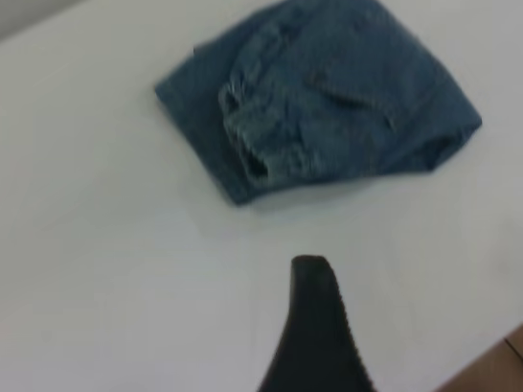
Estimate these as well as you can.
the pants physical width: 25.7 centimeters
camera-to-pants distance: 59.1 centimeters
